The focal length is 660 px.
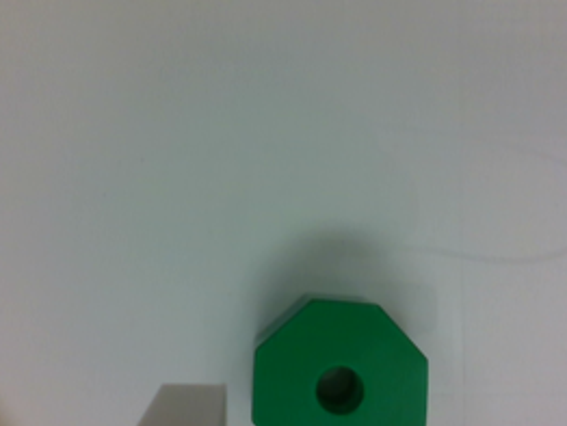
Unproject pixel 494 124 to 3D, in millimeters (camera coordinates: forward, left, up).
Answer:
(263, -82, 34)

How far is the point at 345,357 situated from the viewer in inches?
9.01

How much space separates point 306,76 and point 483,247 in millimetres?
95

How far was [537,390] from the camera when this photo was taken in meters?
0.258

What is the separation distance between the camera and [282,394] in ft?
0.747

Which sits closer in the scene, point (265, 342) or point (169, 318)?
point (265, 342)

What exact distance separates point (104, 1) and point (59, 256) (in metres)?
0.100

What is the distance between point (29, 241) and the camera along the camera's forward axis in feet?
0.830

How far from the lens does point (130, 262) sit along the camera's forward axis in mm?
254

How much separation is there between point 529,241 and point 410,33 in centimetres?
9.3

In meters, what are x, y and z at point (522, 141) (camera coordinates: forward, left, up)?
(0.263, -0.092, 0.028)

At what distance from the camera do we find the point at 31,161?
255 millimetres

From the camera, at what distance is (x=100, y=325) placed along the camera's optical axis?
0.829 ft

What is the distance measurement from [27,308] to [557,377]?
20.5 cm

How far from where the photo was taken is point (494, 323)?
25.9 cm

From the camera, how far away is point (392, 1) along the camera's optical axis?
0.866 feet

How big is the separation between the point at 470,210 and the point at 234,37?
0.373ft

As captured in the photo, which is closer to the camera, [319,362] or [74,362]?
[319,362]

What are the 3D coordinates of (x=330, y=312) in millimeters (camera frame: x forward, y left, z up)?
(228, -16, -34)

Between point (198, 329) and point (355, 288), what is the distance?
2.49 inches

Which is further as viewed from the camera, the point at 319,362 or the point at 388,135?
the point at 388,135
